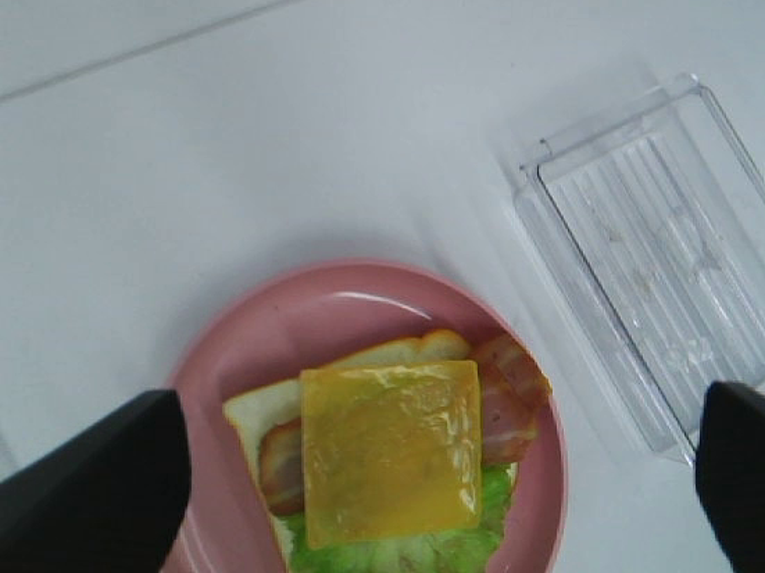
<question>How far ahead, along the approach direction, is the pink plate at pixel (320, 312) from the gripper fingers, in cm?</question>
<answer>23 cm</answer>
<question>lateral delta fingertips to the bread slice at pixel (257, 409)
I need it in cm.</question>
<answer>Left 9 cm</answer>
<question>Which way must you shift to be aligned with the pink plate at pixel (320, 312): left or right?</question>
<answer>Left</answer>
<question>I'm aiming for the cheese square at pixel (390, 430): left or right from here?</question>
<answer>Left</answer>
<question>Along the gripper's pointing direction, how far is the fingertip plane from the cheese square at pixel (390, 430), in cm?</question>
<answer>18 cm</answer>
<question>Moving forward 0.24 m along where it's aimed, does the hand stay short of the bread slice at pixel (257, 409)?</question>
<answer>No</answer>
